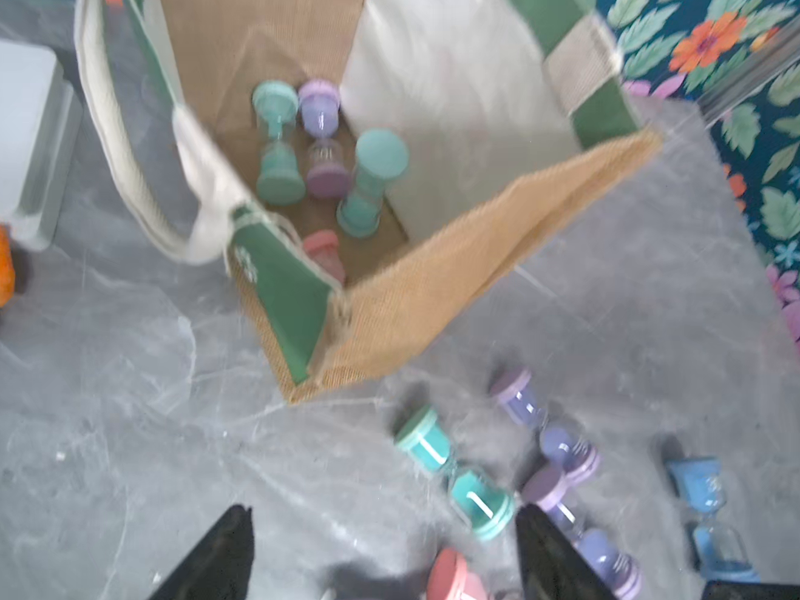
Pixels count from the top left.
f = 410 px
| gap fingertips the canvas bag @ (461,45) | 11.6 in. |
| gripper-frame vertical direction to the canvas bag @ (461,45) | Up. |
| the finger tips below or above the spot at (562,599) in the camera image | Above. |
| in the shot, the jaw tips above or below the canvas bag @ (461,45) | Below. |
